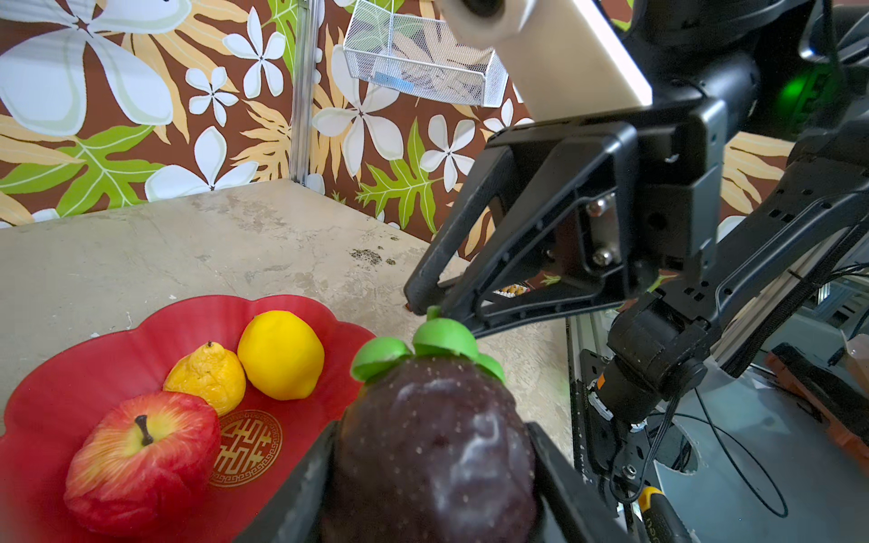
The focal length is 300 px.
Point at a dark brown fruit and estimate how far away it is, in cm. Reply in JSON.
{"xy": [432, 464], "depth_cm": 6.2}
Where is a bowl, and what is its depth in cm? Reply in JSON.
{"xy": [113, 368], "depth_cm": 23.3}
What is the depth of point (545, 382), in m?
0.414
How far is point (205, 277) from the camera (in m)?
0.394
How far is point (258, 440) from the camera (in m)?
0.253
